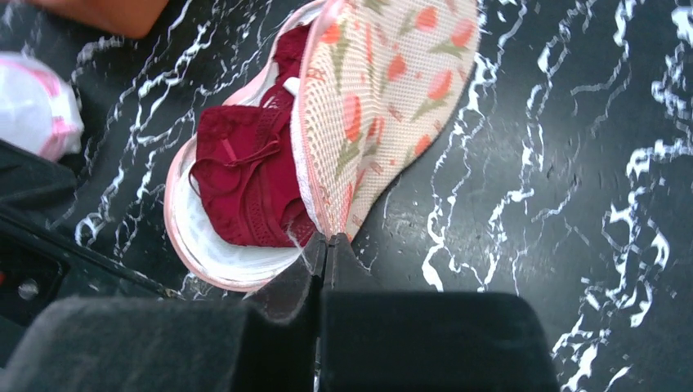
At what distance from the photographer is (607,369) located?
0.272 meters

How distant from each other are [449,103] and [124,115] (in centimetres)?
35.4

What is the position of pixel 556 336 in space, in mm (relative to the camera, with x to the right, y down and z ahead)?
(168, 110, 282)

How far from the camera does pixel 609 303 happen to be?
28.2cm

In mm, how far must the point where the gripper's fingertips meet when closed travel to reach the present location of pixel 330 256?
37

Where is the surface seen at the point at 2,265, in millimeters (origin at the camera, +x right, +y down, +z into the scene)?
(-363, 69, 369)

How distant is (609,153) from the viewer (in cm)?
31.0

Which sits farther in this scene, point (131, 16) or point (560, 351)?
point (131, 16)

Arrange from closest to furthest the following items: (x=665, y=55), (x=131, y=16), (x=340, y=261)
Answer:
(x=340, y=261)
(x=665, y=55)
(x=131, y=16)

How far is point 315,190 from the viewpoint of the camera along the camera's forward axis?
13.9 cm

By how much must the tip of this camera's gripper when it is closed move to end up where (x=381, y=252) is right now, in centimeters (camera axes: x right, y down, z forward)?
(3.8, 3.0, 17.0)

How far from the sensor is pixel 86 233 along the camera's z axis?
0.370 metres

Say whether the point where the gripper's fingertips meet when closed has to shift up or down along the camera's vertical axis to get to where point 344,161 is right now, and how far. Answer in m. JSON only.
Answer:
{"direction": "up", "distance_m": 0.036}

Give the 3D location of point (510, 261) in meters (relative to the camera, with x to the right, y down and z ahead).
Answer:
(0.139, 0.053, 0.301)

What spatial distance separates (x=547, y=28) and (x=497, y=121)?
0.370 ft

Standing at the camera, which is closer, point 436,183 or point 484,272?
point 484,272

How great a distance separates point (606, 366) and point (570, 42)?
0.291m

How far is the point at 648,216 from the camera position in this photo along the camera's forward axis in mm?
293

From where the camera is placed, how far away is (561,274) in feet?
0.959

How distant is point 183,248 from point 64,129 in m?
0.210

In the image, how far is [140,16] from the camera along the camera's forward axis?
0.397 m

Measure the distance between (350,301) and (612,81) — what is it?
39.9 cm

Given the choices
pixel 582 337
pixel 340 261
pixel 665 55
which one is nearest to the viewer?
pixel 340 261

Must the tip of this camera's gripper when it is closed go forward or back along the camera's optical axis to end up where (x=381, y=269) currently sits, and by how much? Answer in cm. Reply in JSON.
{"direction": "forward", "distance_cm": 16.6}

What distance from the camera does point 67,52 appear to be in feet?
1.430

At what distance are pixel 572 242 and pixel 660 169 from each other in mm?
100

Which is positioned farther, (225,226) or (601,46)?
(601,46)
